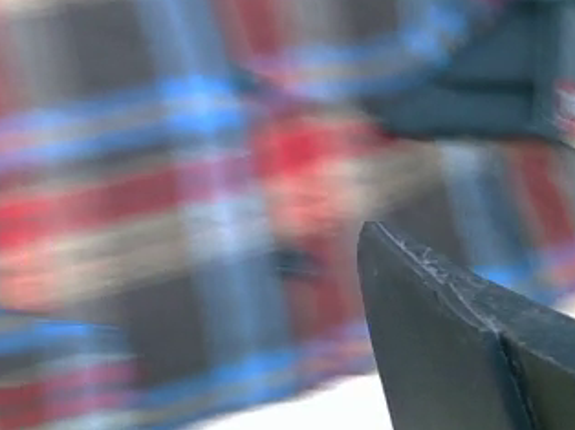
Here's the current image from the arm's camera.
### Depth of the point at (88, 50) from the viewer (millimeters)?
Depth: 298 mm.

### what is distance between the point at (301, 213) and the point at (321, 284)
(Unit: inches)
My estimate is 1.2 in.

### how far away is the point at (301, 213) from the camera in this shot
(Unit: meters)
The camera is 0.316 m from the point at (301, 213).

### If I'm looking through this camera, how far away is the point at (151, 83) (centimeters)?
Somewhere near 30.4 cm.

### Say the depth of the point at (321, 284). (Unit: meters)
Somewhere near 0.315 m.

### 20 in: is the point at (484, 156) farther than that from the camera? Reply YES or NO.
NO

